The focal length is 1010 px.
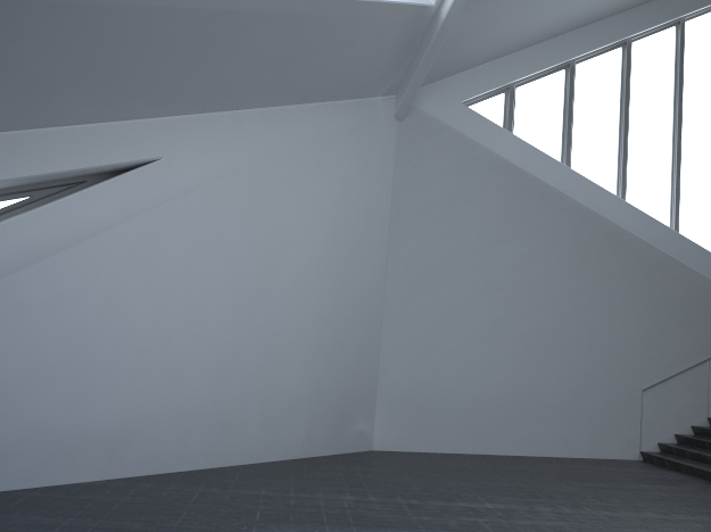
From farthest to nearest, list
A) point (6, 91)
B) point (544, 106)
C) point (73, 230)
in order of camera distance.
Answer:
point (544, 106) > point (73, 230) > point (6, 91)

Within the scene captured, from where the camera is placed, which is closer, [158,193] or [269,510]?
[269,510]

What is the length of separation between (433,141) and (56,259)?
28.2 feet

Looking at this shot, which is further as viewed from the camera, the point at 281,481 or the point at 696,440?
the point at 696,440

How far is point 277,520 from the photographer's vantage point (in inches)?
367

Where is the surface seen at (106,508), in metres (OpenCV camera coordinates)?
(-2.23, 2.17, 9.34)

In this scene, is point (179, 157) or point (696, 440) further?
point (696, 440)

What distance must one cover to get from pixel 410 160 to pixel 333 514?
863 centimetres

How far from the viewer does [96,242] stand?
1091 cm

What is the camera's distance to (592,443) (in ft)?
59.8

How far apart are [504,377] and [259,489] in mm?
7407

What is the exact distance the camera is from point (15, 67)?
373 inches

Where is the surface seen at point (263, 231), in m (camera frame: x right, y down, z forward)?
(-1.24, -0.47, 13.73)

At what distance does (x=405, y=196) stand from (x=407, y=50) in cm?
258

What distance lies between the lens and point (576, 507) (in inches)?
453

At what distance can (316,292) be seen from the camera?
15054 millimetres

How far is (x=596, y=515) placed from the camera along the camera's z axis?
11.0m

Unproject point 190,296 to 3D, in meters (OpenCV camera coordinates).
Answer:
(-1.99, 0.36, 12.38)

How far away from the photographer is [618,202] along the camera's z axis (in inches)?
737

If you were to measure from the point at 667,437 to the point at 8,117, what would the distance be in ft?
44.4

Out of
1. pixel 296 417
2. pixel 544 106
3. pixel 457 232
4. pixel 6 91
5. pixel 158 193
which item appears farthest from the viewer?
pixel 544 106

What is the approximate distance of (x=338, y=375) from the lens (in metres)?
15.7

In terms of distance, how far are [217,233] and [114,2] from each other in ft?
12.4
